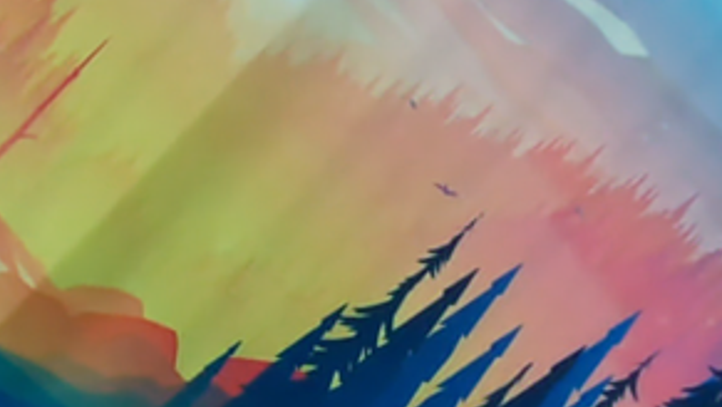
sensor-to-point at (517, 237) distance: 428 millimetres
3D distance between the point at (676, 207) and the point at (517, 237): 60 millimetres
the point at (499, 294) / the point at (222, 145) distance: 120 millimetres
